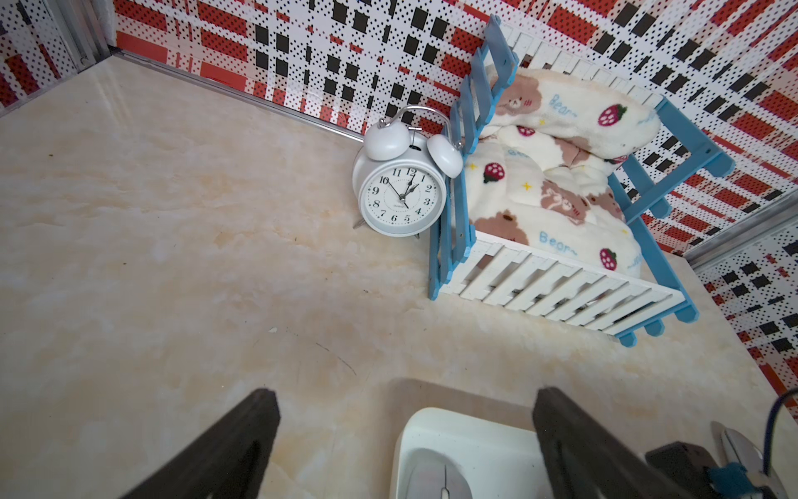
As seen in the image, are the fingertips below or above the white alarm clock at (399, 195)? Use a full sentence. In the image, the fingertips are below the white alarm clock at (399, 195).
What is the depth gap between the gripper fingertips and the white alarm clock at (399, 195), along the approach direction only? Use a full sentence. The remaining forward travel before the fingers are even with the white alarm clock at (399, 195) is 10.0 in.
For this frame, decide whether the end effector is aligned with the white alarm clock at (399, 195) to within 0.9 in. Yes
